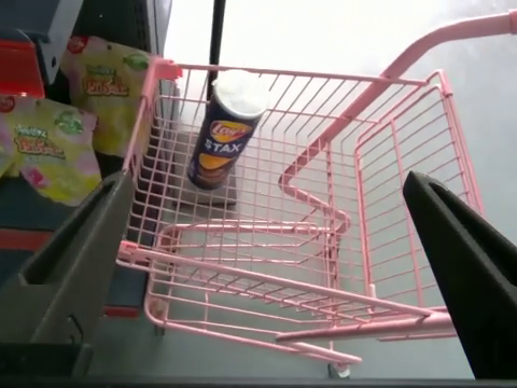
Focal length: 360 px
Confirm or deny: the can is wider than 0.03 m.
Yes.
